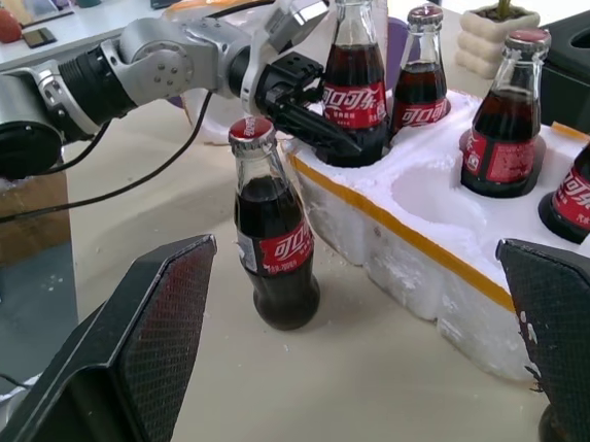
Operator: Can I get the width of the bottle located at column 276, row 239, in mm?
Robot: Somewhere near 48 mm.
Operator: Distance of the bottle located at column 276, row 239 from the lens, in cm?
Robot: It's 27.4 cm away.
